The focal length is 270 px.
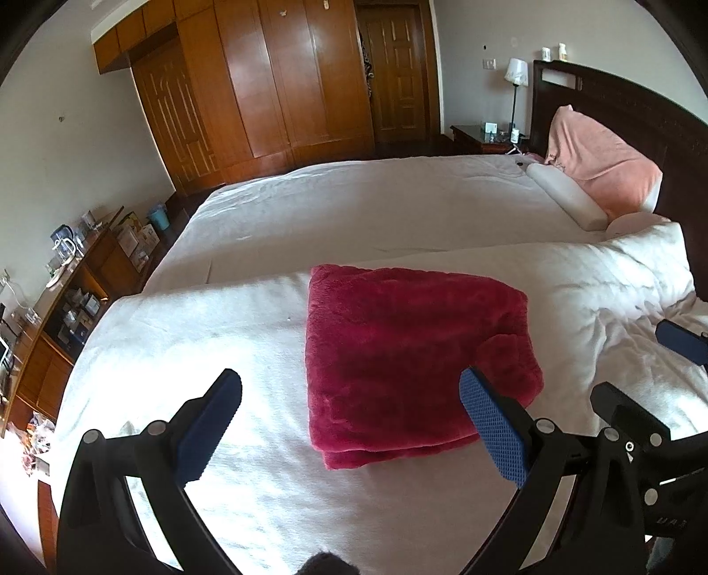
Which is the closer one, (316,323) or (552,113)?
(316,323)

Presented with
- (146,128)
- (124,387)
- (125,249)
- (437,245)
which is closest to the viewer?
(124,387)

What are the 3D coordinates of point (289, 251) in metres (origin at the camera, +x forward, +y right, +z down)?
(0.806, -0.185, -0.120)

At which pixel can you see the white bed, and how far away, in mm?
[248,486], 262 mm

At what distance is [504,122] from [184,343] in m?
2.169

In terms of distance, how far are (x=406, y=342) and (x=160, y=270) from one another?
0.954 meters

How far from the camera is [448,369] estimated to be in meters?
0.260

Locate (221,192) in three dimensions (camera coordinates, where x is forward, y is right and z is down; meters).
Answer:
(1.282, -0.693, -0.531)

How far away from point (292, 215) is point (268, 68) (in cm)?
182.2

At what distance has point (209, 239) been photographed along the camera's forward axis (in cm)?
93.6

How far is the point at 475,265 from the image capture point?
45.6 cm

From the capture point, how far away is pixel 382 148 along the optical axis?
2.820m

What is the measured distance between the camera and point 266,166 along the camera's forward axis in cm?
237.1

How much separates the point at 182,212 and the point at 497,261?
10.637 feet

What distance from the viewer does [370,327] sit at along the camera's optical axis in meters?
0.295

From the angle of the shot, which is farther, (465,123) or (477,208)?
(465,123)

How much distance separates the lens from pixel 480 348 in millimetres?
264

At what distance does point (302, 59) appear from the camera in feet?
5.363
